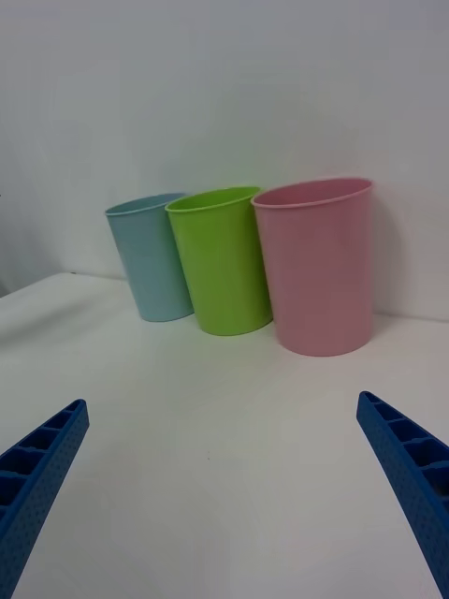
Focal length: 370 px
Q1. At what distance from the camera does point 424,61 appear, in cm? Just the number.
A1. 38.9

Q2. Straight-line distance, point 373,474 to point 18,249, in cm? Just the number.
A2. 127.3

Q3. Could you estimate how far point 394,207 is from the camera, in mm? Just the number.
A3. 490

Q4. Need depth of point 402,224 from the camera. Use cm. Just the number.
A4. 49.4

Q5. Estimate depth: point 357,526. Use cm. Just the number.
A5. 30.9

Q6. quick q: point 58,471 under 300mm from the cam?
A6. Yes.

